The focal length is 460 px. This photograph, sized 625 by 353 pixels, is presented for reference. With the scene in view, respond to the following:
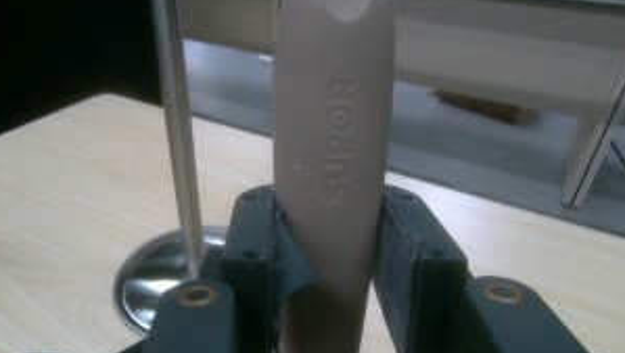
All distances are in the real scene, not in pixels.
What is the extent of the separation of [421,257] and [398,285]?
11mm

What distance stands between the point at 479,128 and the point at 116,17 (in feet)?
5.24

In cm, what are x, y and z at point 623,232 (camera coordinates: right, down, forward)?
(100.8, 18.5, 152.9)

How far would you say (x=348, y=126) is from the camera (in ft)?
0.28

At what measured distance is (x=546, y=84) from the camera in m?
1.50

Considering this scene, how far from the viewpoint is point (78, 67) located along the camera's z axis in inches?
58.75

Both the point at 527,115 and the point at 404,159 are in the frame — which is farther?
the point at 527,115

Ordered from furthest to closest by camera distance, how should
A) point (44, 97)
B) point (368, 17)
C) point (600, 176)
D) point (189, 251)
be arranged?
point (600, 176)
point (44, 97)
point (189, 251)
point (368, 17)

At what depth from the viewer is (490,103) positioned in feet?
7.39

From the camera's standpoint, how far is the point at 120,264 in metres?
0.41

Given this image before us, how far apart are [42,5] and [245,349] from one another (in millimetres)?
1575

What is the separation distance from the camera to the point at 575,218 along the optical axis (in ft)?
5.20

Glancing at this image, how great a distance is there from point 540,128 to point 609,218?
0.69 m

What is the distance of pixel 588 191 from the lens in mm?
1721

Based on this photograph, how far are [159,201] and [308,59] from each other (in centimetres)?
44.8

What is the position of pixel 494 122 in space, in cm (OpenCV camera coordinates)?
(85.4, -25.5, 221.2)

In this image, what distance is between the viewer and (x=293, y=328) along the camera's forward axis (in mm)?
99

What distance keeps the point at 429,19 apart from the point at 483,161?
0.66m

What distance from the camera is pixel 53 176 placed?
1.722ft

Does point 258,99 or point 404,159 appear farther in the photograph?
point 258,99

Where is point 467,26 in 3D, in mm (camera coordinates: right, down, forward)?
(493, -483, 1507)

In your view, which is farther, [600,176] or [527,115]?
[527,115]

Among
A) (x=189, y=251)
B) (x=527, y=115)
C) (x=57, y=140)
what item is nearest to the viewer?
(x=189, y=251)
